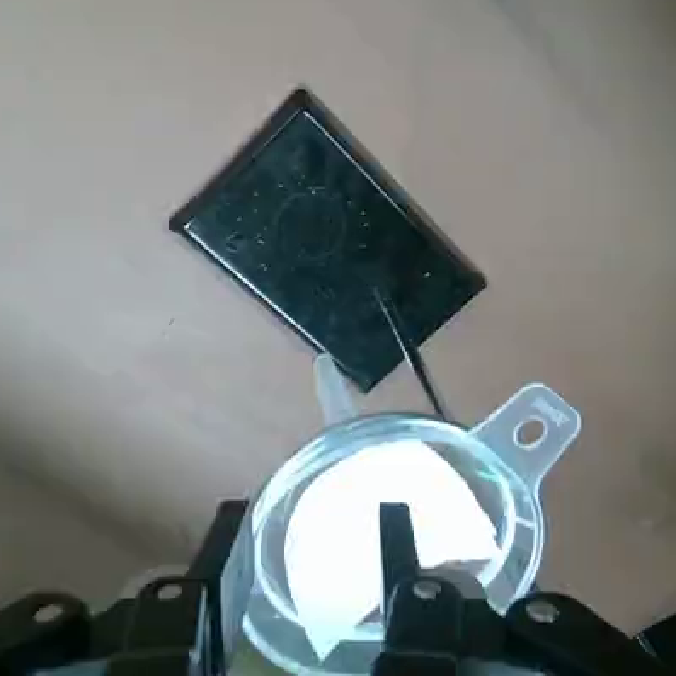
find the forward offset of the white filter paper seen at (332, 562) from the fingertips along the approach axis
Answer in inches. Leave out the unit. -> 0.8
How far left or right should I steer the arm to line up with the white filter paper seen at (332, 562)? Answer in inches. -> right 0.1
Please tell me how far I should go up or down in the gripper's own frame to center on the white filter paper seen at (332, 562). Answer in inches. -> down 0.7
